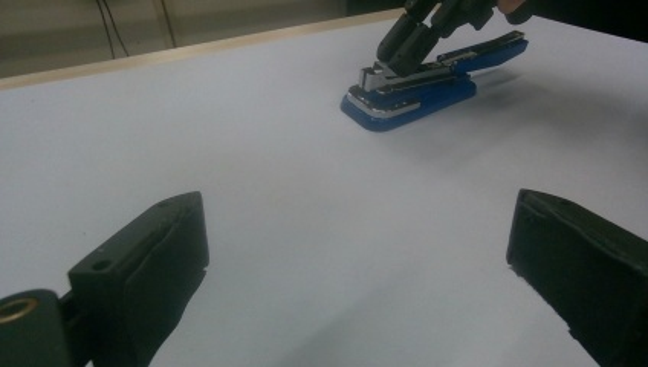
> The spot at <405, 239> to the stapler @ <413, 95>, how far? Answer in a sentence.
Measured in 3D, the distance from the spot at <405, 239> to the stapler @ <413, 95> is 14.8 centimeters.
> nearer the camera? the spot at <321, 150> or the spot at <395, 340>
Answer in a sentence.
Comparing the spot at <321, 150> with the spot at <395, 340>, the nearer to the camera is the spot at <395, 340>.
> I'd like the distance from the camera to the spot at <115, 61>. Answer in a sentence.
Relative to the camera, the spot at <115, 61> sits at a depth of 41.4 centimeters.
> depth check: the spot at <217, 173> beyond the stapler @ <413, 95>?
Nope
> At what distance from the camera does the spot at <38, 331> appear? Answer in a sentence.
The picture puts the spot at <38, 331> at a depth of 4.9 centimeters.
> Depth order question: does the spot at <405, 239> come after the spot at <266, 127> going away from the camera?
Nope
